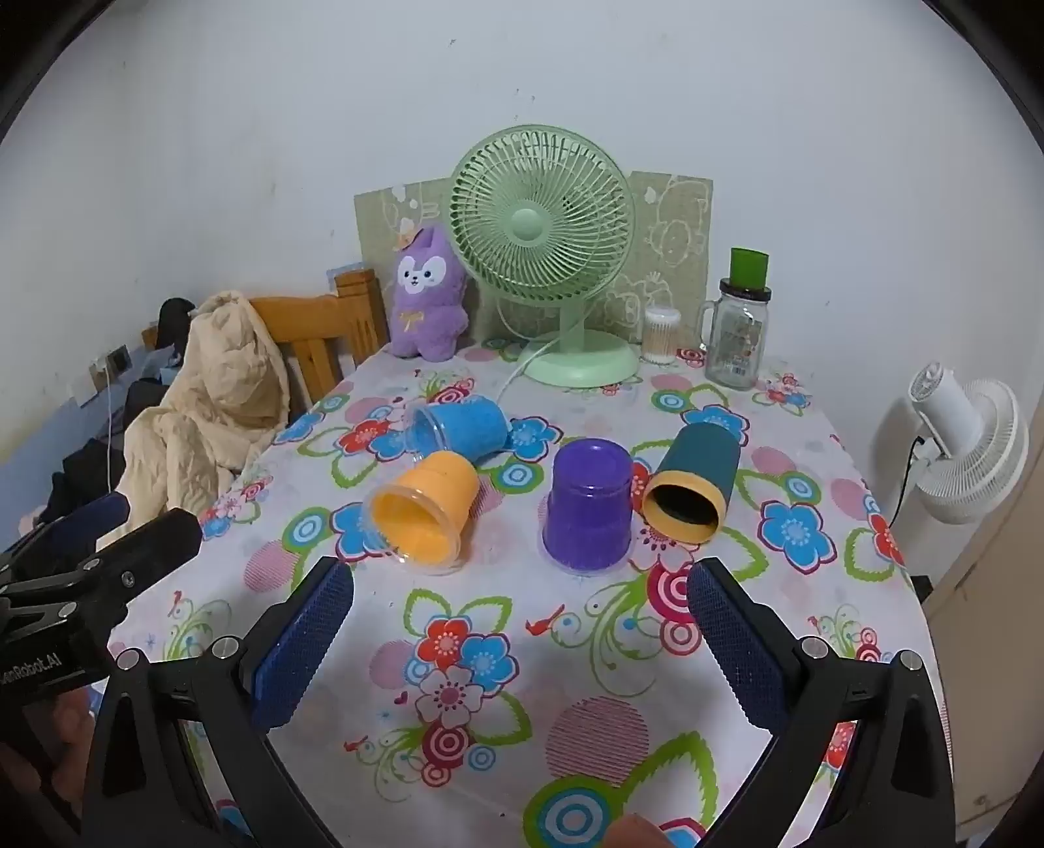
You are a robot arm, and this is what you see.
Prompt: A tight bounding box around the beige coat must grow to also include the orange cup @ (400, 513). Which side edge has to be pushed outward, the right or left one?
a. right b. left
Response: a

Prompt: Scanning the image column by column from right to left, which do you reach first, the purple plush toy or the beige coat?
a. the purple plush toy b. the beige coat
Response: a

Prompt: Standing equally far from each, which of the purple plush toy or the purple cup @ (585, 534) would call for the shorter focal length to fill the shot?
a. the purple cup b. the purple plush toy
Response: b

Prompt: Suppose a calibration error shifted a marker from the orange cup @ (400, 513) to the purple cup @ (585, 534). In which direction is the shift, left or right?
a. right b. left
Response: a

Prompt: If you could just squeeze the purple plush toy through an opening, would the purple cup @ (585, 534) make it through that same opening?
a. no b. yes
Response: b

